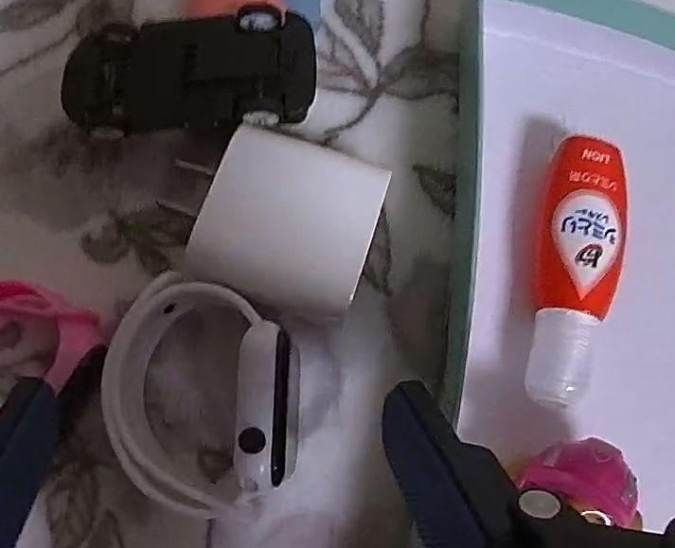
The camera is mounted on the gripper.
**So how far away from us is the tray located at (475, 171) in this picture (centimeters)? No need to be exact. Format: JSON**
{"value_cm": 14}

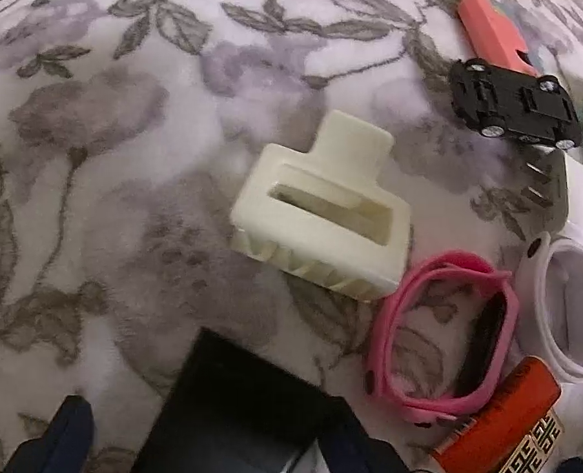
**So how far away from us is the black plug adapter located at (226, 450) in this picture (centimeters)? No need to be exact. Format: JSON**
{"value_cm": 9}

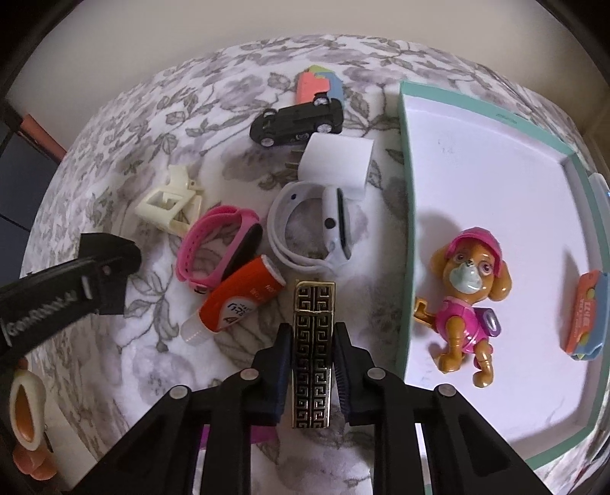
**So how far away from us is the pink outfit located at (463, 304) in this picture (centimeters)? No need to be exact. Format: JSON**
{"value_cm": 10}

